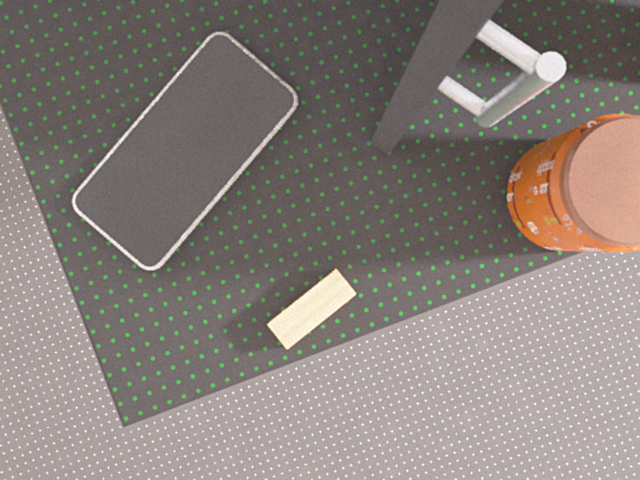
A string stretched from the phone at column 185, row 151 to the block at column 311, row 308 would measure 0.130 meters.
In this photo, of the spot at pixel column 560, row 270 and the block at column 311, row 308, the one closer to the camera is the block at column 311, row 308.
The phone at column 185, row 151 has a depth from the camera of 0.669 meters.
